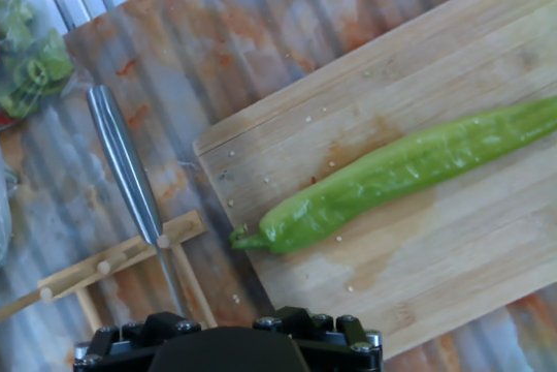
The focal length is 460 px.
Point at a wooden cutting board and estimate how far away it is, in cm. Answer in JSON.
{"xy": [444, 254], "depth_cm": 37.6}
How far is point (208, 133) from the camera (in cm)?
39.6
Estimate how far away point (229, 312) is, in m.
0.414
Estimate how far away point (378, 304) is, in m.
0.383
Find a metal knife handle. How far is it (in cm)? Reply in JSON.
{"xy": [120, 150], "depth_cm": 31.9}
